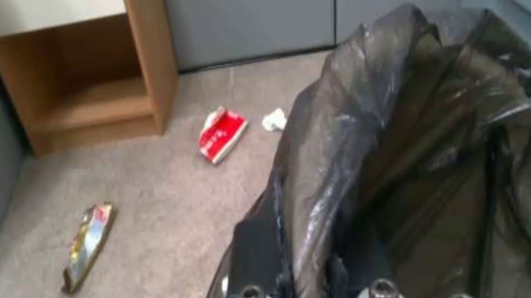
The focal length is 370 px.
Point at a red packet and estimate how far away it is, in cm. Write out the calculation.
Location: (222, 133)
Endpoints: (204, 157), (233, 112)
Size in the image = √((233 - 204)² + (157 - 112)²) = 54 px
Physical size ≈ 14.8 cm
Depth = focal length × physical size / size in the image = 370 × 14.8 / 54 = 101.4 cm
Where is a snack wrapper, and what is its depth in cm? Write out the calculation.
Location: (87, 247)
Endpoints: (73, 242), (98, 252)
Size in the image = √((98 - 73)² + (252 - 242)²) = 27 px
Physical size ≈ 5.8 cm
Depth = focal length × physical size / size in the image = 370 × 5.8 / 27 = 79.5 cm
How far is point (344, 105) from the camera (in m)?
0.128
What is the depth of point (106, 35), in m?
1.254
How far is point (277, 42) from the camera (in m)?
1.309
